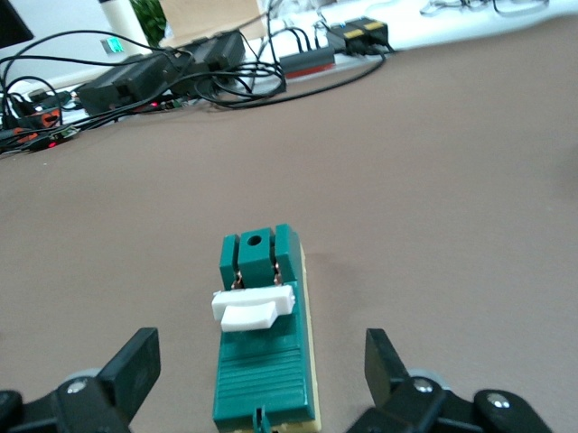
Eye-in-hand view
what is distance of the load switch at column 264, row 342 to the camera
~0.173 metres
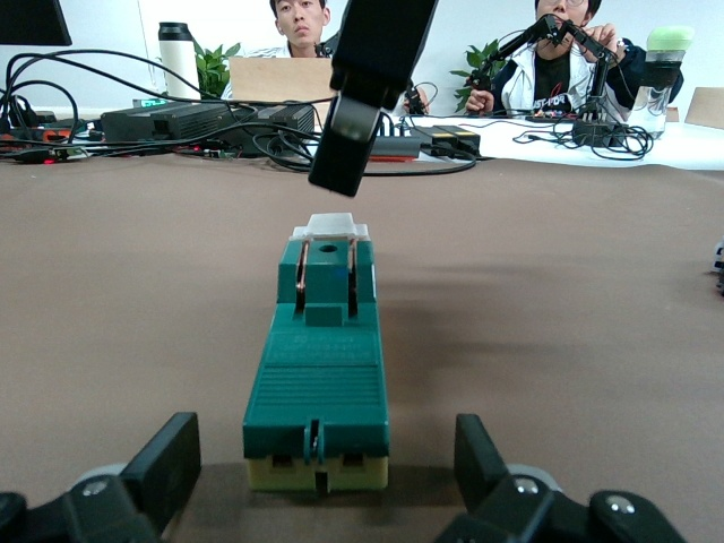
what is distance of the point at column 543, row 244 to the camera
~0.345 metres
